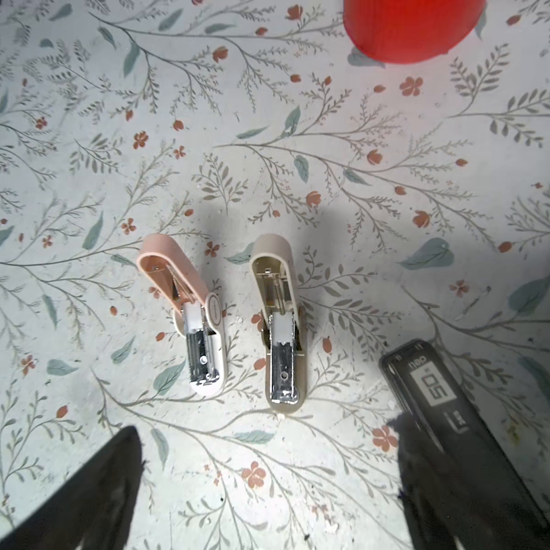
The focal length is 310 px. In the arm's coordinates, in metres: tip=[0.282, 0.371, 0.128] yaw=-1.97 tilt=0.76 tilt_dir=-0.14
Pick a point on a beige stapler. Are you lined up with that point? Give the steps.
Beige stapler: pixel (278, 329)
Spot straight below the gripper: (309, 395)
Error right in the picture ≈ -0.016 m
Error up in the picture ≈ 0.041 m
Picture right, in the arm's axes = (cos(yaw), sin(yaw)) = (cos(-1.97), sin(-1.97)) = (-0.389, -0.921)
Picture up, in the arm's axes = (-sin(yaw), cos(yaw)) = (0.921, -0.389)
Move = error right · picture right + error up · picture up = -0.016 · (-0.389, -0.921) + 0.041 · (0.921, -0.389) = (0.044, -0.001) m
Goal = tip + move = (0.282, 0.371) + (0.044, -0.001) = (0.326, 0.370) m
Distance to move = √(0.044² + (-0.001)²) = 0.044 m
Lined up (within 0.02 m)? 0.044 ≥ 0.02, so no
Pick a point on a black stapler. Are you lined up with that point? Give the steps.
Black stapler: pixel (435, 398)
Spot straight below the gripper: (309, 395)
Error right in the picture ≈ 0.069 m
Error up in the picture ≈ 0.005 m
Picture right, in the arm's axes = (cos(yaw), sin(yaw)) = (cos(-1.97), sin(-1.97)) = (-0.389, -0.921)
Picture up, in the arm's axes = (-sin(yaw), cos(yaw)) = (0.921, -0.389)
Move = error right · picture right + error up · picture up = 0.069 · (-0.389, -0.921) + 0.005 · (0.921, -0.389) = (-0.022, -0.065) m
Goal = tip + move = (0.282, 0.371) + (-0.022, -0.065) = (0.260, 0.306) m
Distance to move = √((-0.022)² + (-0.065)²) = 0.069 m
Lined up (within 0.02 m)? 0.069 ≥ 0.02, so no
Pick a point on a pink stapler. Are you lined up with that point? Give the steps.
Pink stapler: pixel (181, 311)
Spot straight below the gripper: (309, 395)
Error right in the picture ≈ -0.086 m
Error up in the picture ≈ 0.054 m
Picture right, in the arm's axes = (cos(yaw), sin(yaw)) = (cos(-1.97), sin(-1.97)) = (-0.389, -0.921)
Picture up, in the arm's axes = (-sin(yaw), cos(yaw)) = (0.921, -0.389)
Move = error right · picture right + error up · picture up = -0.086 · (-0.389, -0.921) + 0.054 · (0.921, -0.389) = (0.083, 0.058) m
Goal = tip + move = (0.282, 0.371) + (0.083, 0.058) = (0.365, 0.429) m
Distance to move = √(0.083² + 0.058²) = 0.101 m
Lined up (within 0.02 m)? 0.101 ≥ 0.02, so no
